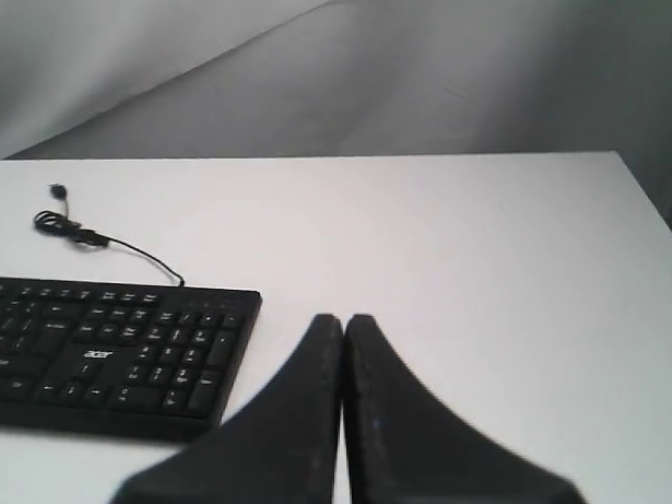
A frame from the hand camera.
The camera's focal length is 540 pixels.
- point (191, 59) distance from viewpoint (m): 0.869
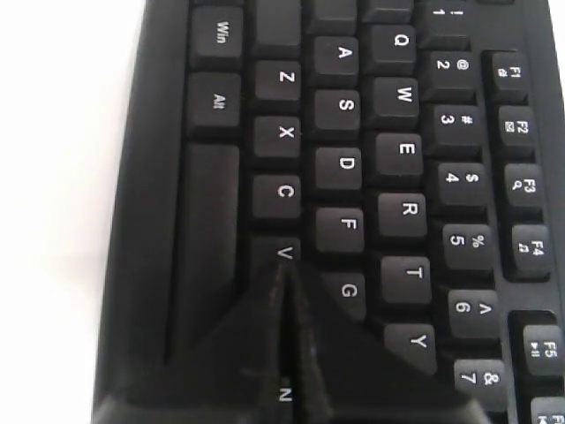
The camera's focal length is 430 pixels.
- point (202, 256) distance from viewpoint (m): 0.126
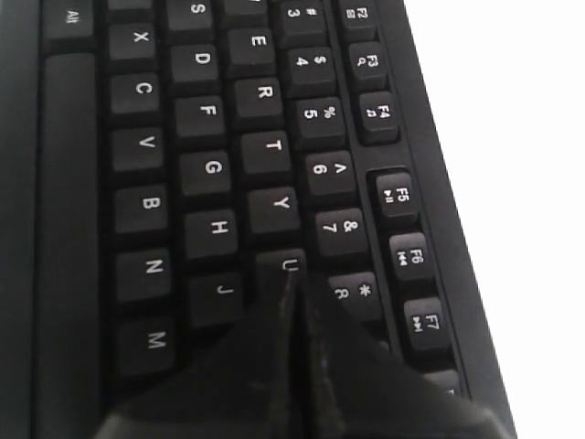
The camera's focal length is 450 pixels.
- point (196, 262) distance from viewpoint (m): 0.128
